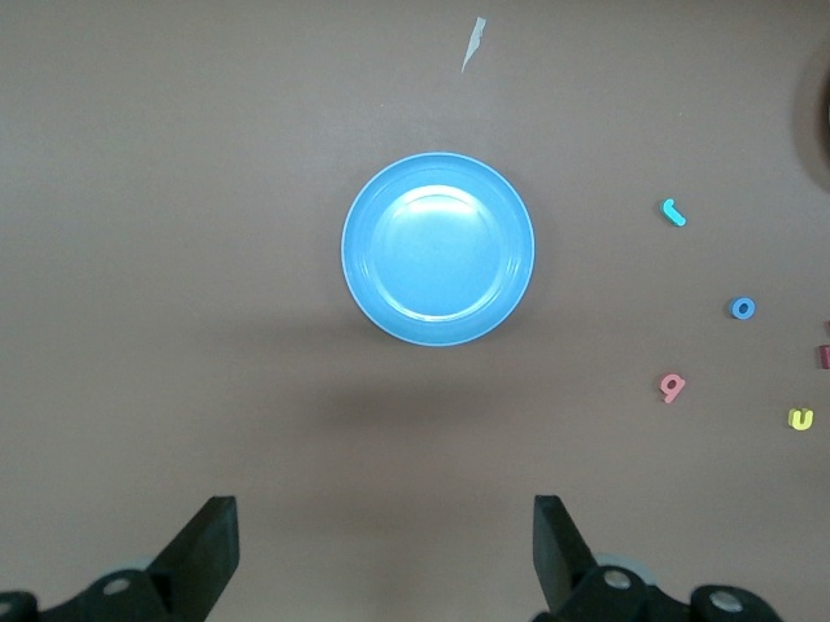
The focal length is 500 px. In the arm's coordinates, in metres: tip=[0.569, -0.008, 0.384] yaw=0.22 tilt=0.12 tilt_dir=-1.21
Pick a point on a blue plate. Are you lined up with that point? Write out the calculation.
Blue plate: pixel (438, 230)
Spot straight below the gripper: (402, 299)
Gap right in the picture ≈ 0.040 m
Gap up in the picture ≈ 0.073 m
Picture right, in the arm's axes = (cos(yaw), sin(yaw)) = (cos(0.22), sin(0.22)) = (0.976, 0.218)
Picture up, in the arm's axes = (-sin(yaw), cos(yaw)) = (-0.218, 0.976)
Move = gap right * picture right + gap up * picture up = 0.040 * (0.976, 0.218) + 0.073 * (-0.218, 0.976) = (0.023, 0.080) m
Target = tip + move = (0.569, -0.008) + (0.023, 0.080) = (0.592, 0.072) m
Distance to move = sqrt(0.023^2 + 0.080^2) = 0.083 m
Lined up (within 0.02 m)? 0.083 >= 0.02, so no
